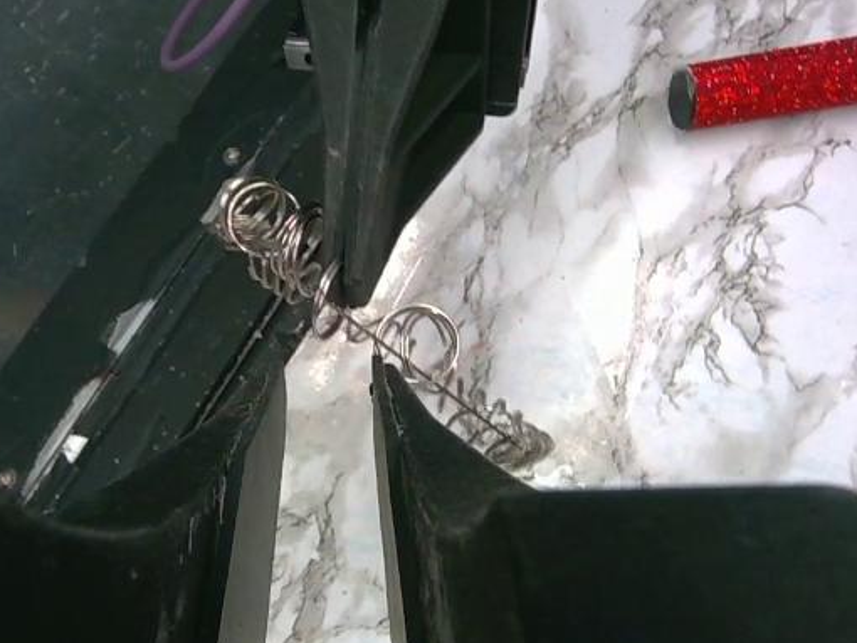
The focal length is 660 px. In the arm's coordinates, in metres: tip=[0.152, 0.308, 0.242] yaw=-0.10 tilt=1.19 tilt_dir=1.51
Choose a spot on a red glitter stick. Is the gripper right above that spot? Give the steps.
Red glitter stick: pixel (841, 71)
Spot straight below the gripper: (380, 457)
Gap right in the picture ≈ 0.269 m
Gap up in the picture ≈ 0.206 m
Picture right, in the arm's axes = (cos(yaw), sin(yaw)) = (cos(-0.10), sin(-0.10)) = (0.995, -0.100)
Picture up, in the arm's axes = (-sin(yaw), cos(yaw)) = (0.100, 0.995)
Move = gap right * picture right + gap up * picture up = 0.269 * (0.995, -0.100) + 0.206 * (0.100, 0.995) = (0.288, 0.178) m
Goal = tip + move = (0.152, 0.308) + (0.288, 0.178) = (0.440, 0.486) m
Length of the move = sqrt(0.288^2 + 0.178^2) = 0.339 m
Lined up (within 0.02 m)? 0.339 >= 0.02, so no
